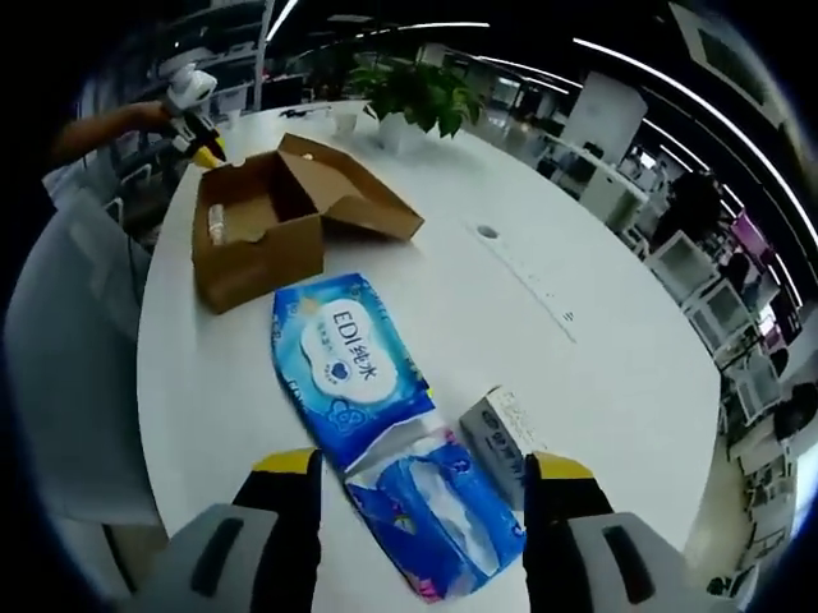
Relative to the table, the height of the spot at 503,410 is 6.4 cm.
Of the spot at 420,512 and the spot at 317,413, the spot at 317,413 is lower.
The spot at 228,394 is 0.0 cm above the table.
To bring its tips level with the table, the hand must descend 11.9 cm.
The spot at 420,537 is 6.0 cm above the table.
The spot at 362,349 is 3.4 cm above the table.
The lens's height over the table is 24.9 cm.
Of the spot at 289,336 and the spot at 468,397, the spot at 468,397 is lower.
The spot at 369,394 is 3.2 cm above the table.
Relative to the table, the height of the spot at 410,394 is 3.3 cm.
